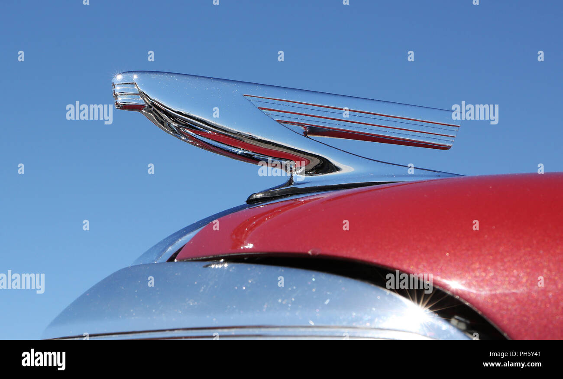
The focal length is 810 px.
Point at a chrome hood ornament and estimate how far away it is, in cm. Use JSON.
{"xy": [286, 127], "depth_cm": 52.8}
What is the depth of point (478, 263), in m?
0.370
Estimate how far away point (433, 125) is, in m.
0.546
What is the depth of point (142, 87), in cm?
51.0
